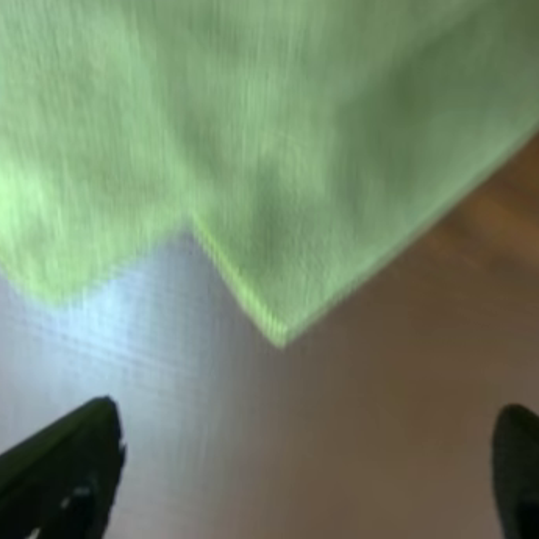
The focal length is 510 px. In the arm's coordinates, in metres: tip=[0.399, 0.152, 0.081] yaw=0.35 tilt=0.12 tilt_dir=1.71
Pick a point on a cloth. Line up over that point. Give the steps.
Cloth: at (274, 113)
Going straight down, the gripper lands at: (297, 276)
Gap right in the picture ~ -0.008 m
Gap up in the picture ~ 0.057 m
Picture right, in the arm's axes = (cos(yaw), sin(yaw)) = (cos(0.35), sin(0.35)) = (0.939, 0.343)
Picture up, in the arm's axes = (-sin(yaw), cos(yaw)) = (-0.343, 0.939)
Move = gap right * picture right + gap up * picture up = -0.008 * (0.939, 0.343) + 0.057 * (-0.343, 0.939) = (-0.027, 0.051) m
New position = tip + move = (0.399, 0.152) + (-0.027, 0.051) = (0.372, 0.203) m
Length of the move = sqrt((-0.027)**2 + 0.051**2) = 0.058 m
Lined up to begin with (within 0.02 m)? 0.058 >= 0.02, so no
